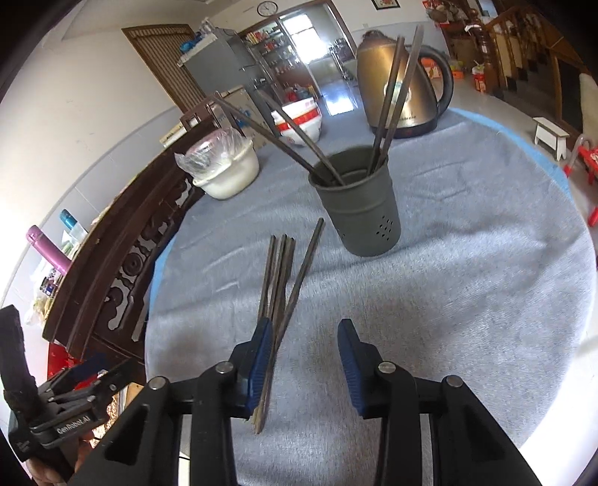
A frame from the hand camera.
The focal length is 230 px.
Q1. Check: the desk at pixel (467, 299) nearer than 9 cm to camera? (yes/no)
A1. no

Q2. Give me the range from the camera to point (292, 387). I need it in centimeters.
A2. 20 cm

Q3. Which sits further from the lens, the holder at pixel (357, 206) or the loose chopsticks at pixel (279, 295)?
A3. the loose chopsticks

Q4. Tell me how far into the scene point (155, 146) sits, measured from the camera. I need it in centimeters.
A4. 153 cm

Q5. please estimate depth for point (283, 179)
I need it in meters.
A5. 0.46 m

